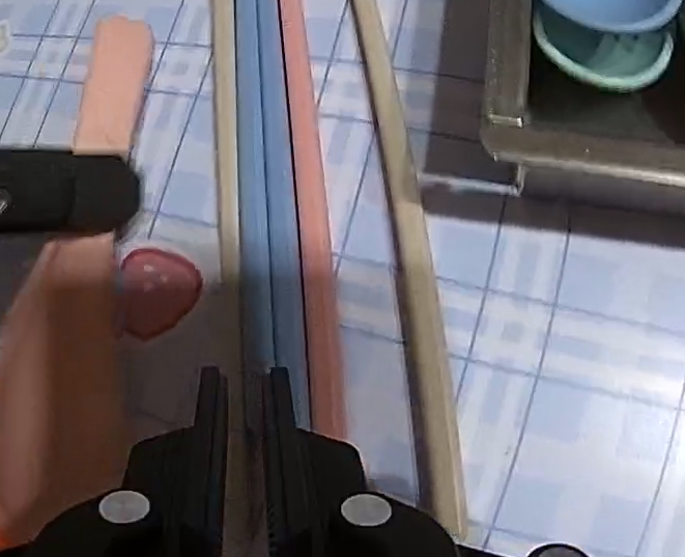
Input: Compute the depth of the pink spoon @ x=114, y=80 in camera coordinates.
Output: 17.0 cm.
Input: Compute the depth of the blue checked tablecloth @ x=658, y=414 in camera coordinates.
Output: 12.9 cm.
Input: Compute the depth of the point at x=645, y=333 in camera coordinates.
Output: 13.2 cm.
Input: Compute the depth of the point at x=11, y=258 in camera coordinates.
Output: 17.0 cm.
